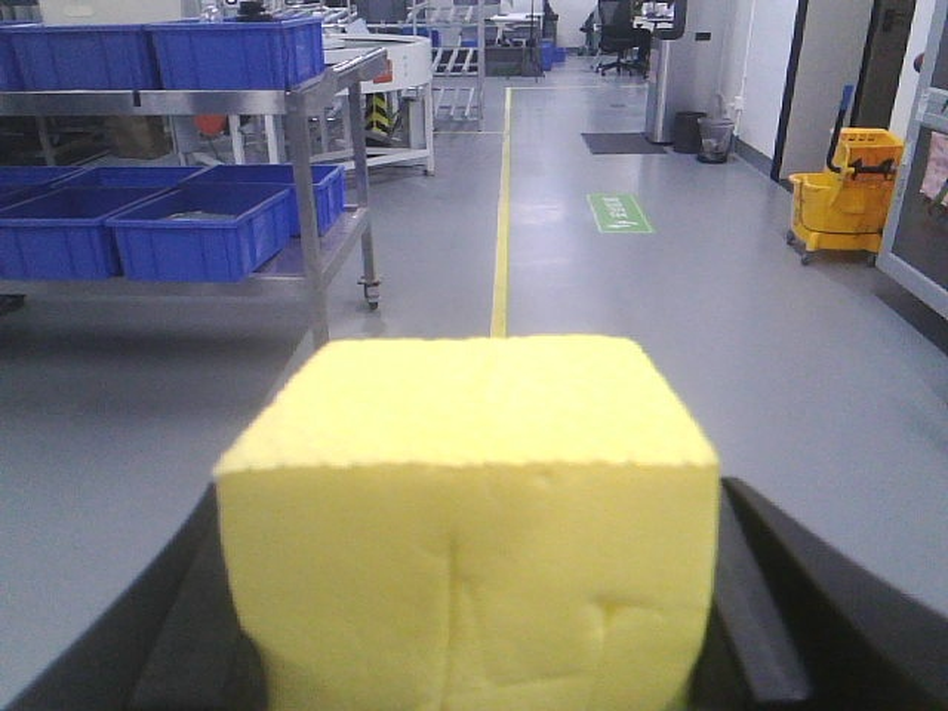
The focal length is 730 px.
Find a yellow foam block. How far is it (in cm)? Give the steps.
Position in the image: (473, 502)
Endpoints: (219, 522), (717, 522)
Apparent size = 717 - 219 = 498 px
Physical size ≈ 5.4 cm
Depth = focal length × physical size / apparent size = 730 × 5.4 / 498 = 7.9 cm
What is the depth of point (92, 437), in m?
1.96
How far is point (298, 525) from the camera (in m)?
0.08
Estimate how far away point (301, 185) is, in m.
1.84
